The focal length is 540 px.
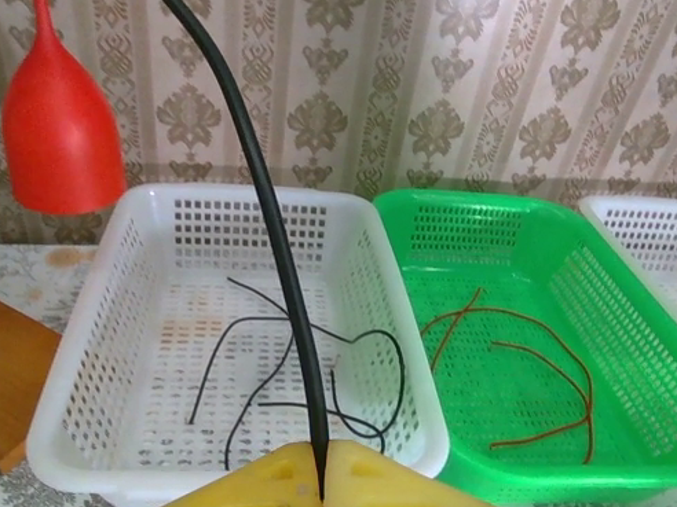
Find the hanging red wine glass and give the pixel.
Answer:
[55, 124]

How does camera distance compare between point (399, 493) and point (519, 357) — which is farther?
point (519, 357)

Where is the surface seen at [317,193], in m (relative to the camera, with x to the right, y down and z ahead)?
(-0.024, -0.065, 0.587)

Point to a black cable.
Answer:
[269, 208]

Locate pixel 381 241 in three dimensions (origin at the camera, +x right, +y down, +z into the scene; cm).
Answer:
(4.2, -1.2, 53.2)

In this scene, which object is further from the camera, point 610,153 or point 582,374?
point 610,153

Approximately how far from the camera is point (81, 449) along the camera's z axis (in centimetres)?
35.3

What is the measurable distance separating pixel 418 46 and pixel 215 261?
321 millimetres

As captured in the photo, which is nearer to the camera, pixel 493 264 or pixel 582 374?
pixel 582 374

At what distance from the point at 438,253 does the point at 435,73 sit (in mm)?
212

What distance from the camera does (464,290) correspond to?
0.650 m

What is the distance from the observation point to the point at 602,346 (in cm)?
56.0

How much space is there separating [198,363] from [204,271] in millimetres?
130

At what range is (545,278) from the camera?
66.2 cm

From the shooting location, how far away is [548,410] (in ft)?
1.691

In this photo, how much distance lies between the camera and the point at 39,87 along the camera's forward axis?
0.347 metres

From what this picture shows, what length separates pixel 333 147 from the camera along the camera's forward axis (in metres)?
0.633

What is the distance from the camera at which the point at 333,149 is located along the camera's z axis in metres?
0.634

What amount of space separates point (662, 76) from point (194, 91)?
542 millimetres
